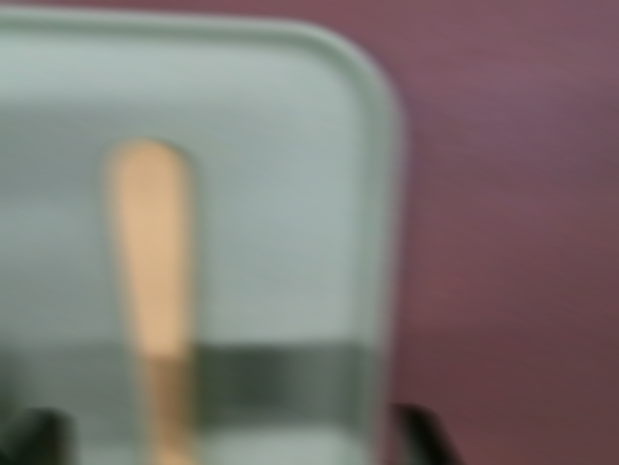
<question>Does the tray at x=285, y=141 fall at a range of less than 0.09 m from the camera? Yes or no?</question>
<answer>No.</answer>
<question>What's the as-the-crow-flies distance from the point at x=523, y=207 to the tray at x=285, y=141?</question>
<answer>My estimate is 0.082 m.</answer>
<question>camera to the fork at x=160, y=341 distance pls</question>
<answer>Its depth is about 0.187 m.</answer>
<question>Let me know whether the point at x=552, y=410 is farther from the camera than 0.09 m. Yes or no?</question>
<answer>Yes.</answer>
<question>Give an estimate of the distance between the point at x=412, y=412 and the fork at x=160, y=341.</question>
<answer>Just about 0.083 m.</answer>
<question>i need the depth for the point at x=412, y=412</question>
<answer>I'd say 0.147 m.</answer>
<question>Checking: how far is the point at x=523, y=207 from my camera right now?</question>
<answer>The point at x=523, y=207 sits about 0.200 m away.</answer>
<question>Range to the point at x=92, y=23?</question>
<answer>Roughly 0.170 m from the viewpoint.</answer>
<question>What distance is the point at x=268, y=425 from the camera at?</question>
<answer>Approximately 0.199 m.</answer>
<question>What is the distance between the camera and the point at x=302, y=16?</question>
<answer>0.180 m.</answer>
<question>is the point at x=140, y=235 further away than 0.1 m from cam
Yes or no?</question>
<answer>Yes.</answer>
